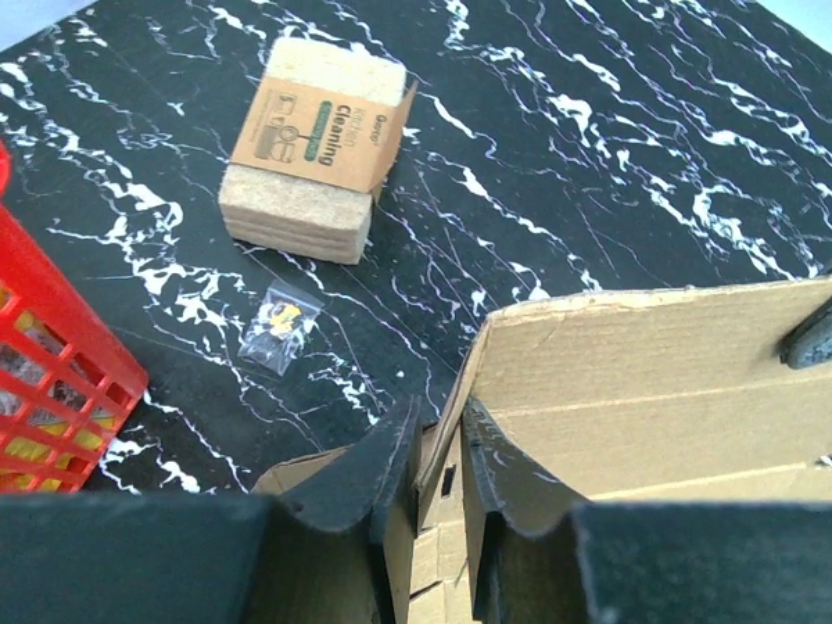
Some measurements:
Query: Which side edge of the frame is the small plastic bag located at (x=287, y=312) farthest from: right or left?
Result: right
Query: To make the centring error on the small plastic bag located at (x=287, y=312) worse, should the camera be rotated right or left?
Result: right
